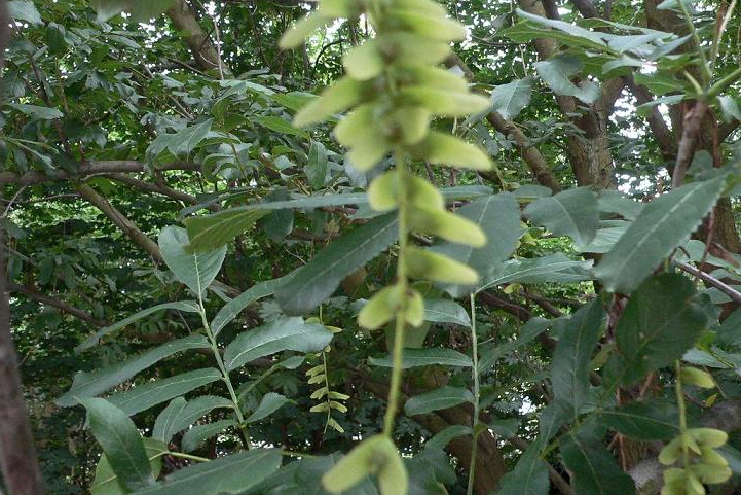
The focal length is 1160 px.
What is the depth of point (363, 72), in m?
0.27
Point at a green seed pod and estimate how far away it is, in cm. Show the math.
Location: (450, 152)
Edges: (408, 146), (492, 163)
Size in pixels = √((492 − 408)² + (163 − 146)²) = 86 px
Physical size ≈ 2.1 cm
Distance = focal length × physical size / size in pixels = 1160 × 2.1 / 86 = 28.3 cm
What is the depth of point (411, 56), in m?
0.28
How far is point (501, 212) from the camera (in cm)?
40.5
